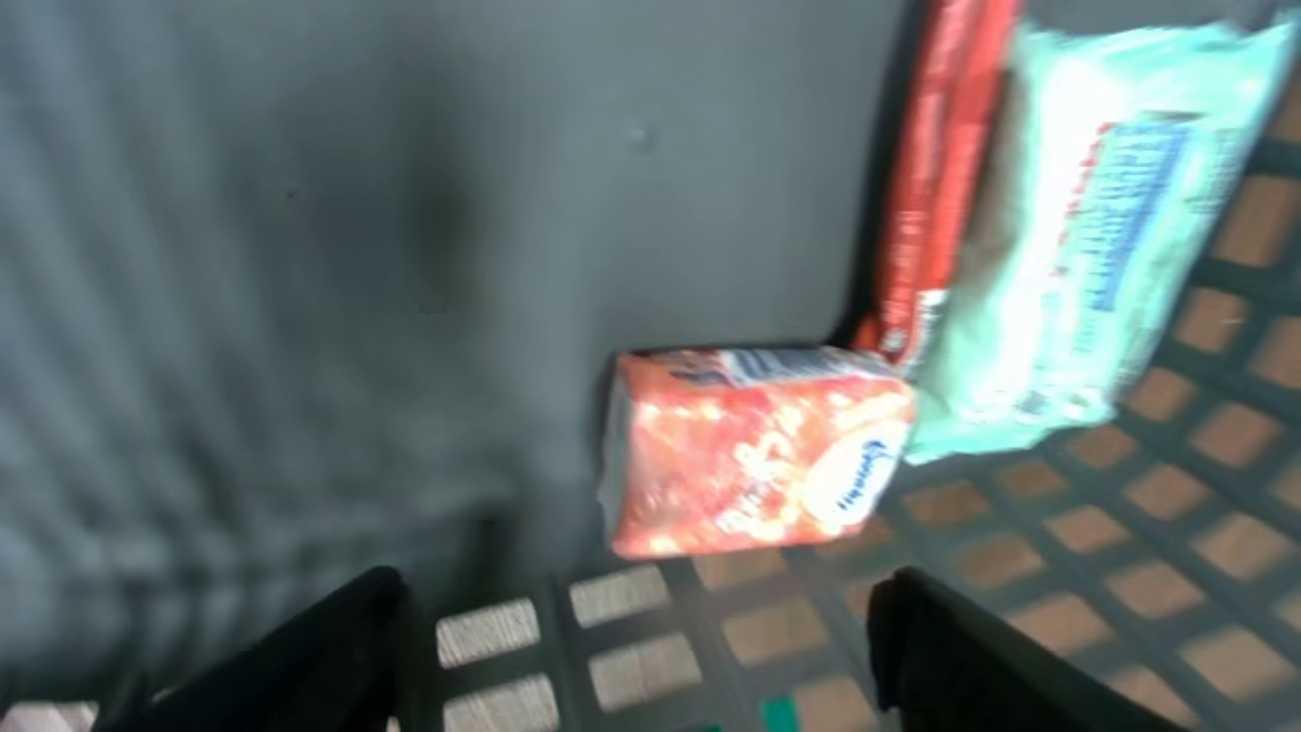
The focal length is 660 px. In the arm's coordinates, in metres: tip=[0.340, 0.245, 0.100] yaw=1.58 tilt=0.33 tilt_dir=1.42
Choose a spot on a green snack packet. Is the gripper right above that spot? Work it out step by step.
Green snack packet: at (1135, 104)
Spot straight below the gripper: (542, 348)
Gap right in the image ≈ 0.137 m
Gap up in the image ≈ 0.057 m
Image right, in the arm's axes = (cos(yaw), sin(yaw)) = (cos(1.58), sin(1.58)) = (-0.009, 1.000)
Image up, in the arm's axes = (-sin(yaw), cos(yaw)) = (-1.000, -0.009)
Move = gap right × image right + gap up × image up = 0.137 × (-0.009, 1.000) + 0.057 × (-1.000, -0.009) = (-0.058, 0.136) m
Target = tip + move = (0.340, 0.245) + (-0.058, 0.136) = (0.282, 0.381) m
Length of the move = √((-0.058)² + 0.136²) = 0.148 m
Lined up (within 0.02 m)? 0.148 ≥ 0.02, so no
